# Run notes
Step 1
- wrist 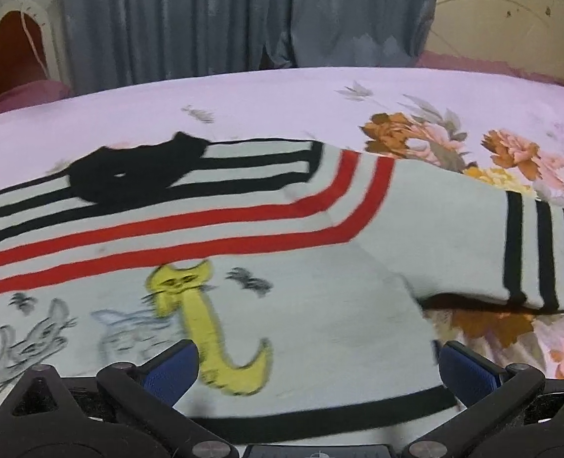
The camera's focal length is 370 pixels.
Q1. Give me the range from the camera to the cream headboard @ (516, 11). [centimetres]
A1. 136.0 cm

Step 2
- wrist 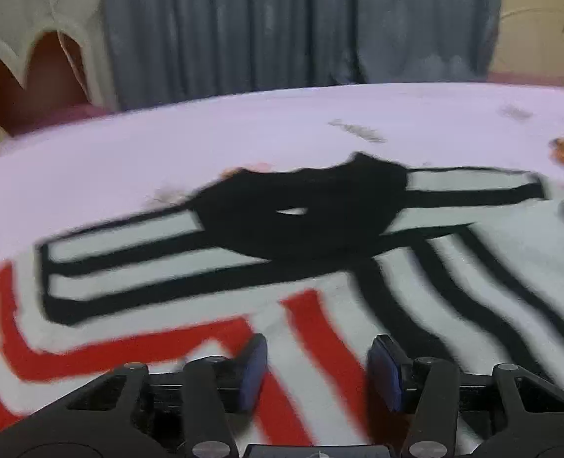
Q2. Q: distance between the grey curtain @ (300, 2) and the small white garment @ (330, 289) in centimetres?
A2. 137.1 cm

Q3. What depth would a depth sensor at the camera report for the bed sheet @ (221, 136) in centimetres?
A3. 35.5 cm

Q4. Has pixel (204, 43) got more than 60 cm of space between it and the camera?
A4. Yes

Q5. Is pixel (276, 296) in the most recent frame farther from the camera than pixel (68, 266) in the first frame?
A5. No

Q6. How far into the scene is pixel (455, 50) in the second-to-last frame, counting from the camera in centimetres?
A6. 150.5 cm

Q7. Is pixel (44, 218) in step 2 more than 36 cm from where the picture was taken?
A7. No

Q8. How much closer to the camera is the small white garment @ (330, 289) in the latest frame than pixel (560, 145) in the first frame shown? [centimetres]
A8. 24.2 cm

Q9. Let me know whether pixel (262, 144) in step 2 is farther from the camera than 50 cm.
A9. No

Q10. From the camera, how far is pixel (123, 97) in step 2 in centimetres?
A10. 135.9 cm

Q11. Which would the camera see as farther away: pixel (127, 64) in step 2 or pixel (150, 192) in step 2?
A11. Pixel (127, 64) in step 2

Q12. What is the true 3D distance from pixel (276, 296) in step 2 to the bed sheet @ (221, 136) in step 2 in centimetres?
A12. 21.7 cm

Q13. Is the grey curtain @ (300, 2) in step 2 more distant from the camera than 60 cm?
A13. Yes

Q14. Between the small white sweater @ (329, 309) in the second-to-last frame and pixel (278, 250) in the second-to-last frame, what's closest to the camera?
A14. The small white sweater @ (329, 309) in the second-to-last frame

